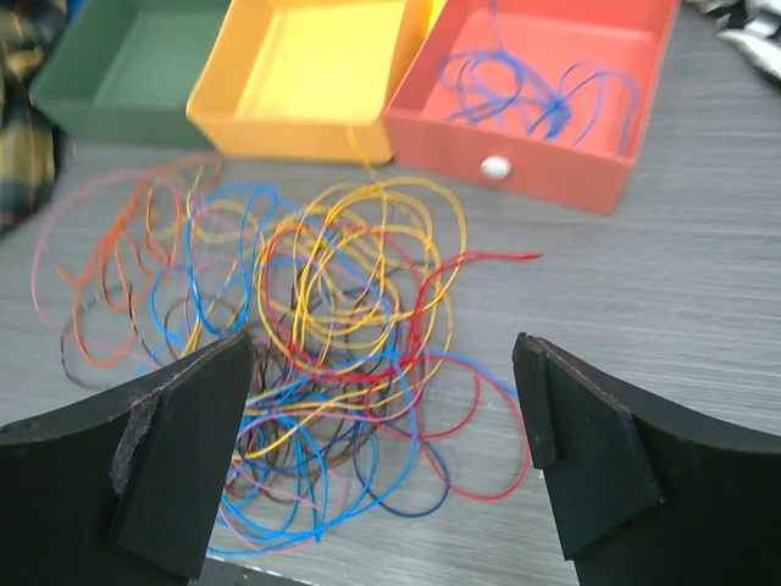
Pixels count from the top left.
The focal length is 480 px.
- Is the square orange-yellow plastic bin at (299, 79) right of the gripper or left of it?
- Left.
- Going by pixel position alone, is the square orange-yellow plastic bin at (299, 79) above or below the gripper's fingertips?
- Above.
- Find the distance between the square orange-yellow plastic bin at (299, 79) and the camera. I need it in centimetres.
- 47.6 centimetres.
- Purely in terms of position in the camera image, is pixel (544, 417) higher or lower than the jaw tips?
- Lower.
